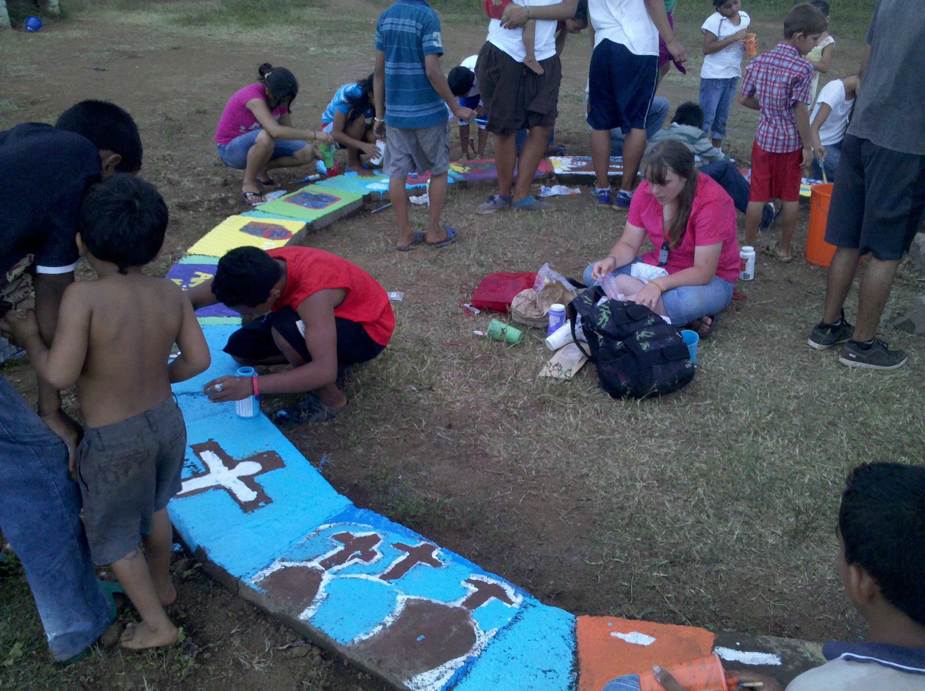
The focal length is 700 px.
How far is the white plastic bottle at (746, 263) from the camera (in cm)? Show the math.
Edge pixels: (747, 245), (746, 280)
True size ≈ 22.7 cm
Size in pixels = sqrt((747 - 746)^2 + (280 - 245)^2) = 35 px
Depth = focal length * true size / size in pixels = 700 * 22.7 / 35 = 454.0 cm
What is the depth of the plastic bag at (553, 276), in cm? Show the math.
Edge pixels: (532, 287), (576, 287)
True size ≈ 26.1 cm
Size in pixels = 576 - 532 = 44 px
Depth = focal length * true size / size in pixels = 700 * 26.1 / 44 = 415.2 cm
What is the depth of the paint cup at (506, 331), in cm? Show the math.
Edge pixels: (487, 327), (522, 336)
True size ≈ 19.9 cm
Size in pixels = sqrt((522 - 487)^2 + (336 - 327)^2) = 36 px
Depth = focal length * true size / size in pixels = 700 * 19.9 / 36 = 386.9 cm
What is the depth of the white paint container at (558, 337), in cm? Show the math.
Edge pixels: (544, 344), (570, 324)
True size ≈ 17.5 cm
Size in pixels = sqrt((570 - 544)^2 + (344 - 324)^2) = 33 px
Depth = focal length * true size / size in pixels = 700 * 17.5 / 33 = 371.2 cm
